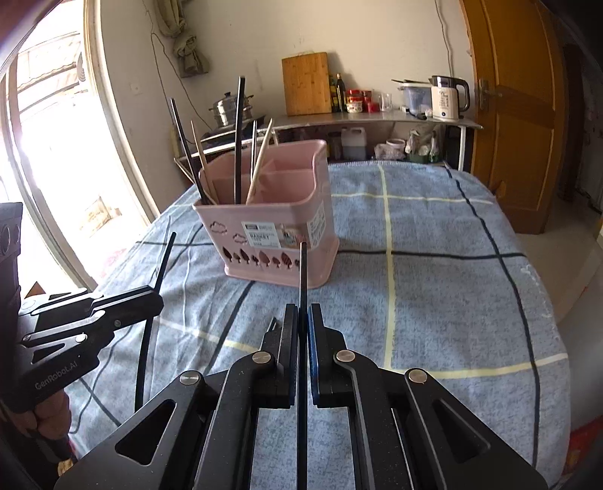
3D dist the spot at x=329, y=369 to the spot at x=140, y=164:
149.6 centimetres
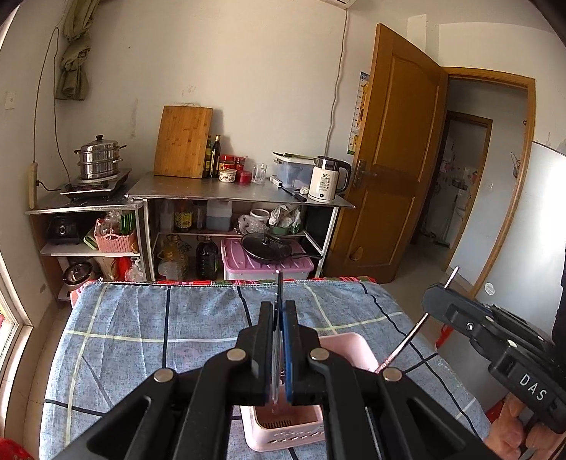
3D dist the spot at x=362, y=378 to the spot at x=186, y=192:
113.2 centimetres
